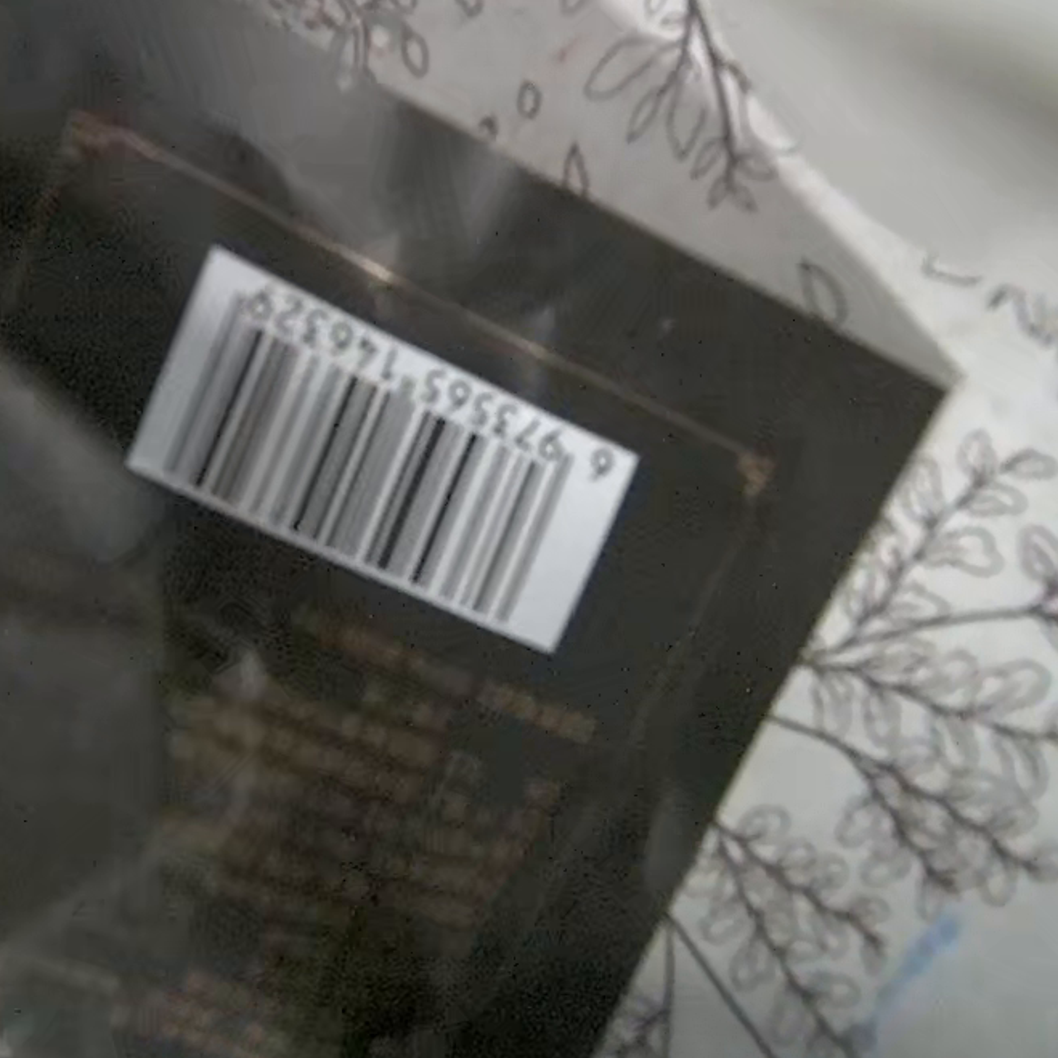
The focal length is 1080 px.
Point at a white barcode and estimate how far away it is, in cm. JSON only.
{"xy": [307, 424], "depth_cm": 7.7}
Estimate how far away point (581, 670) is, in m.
0.084
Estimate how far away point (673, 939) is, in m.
0.092
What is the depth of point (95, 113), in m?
0.072
